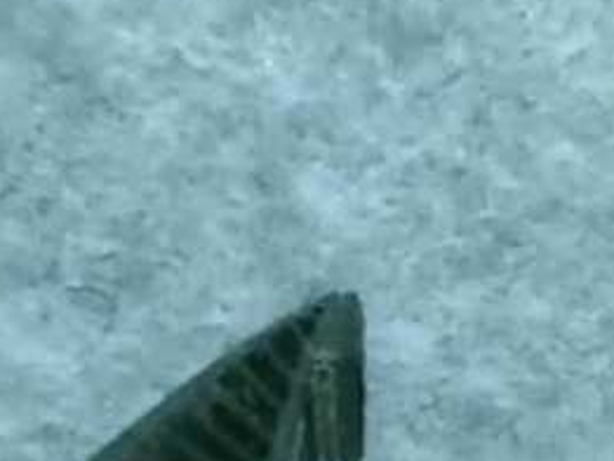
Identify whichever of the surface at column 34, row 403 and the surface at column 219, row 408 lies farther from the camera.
surface at column 34, row 403
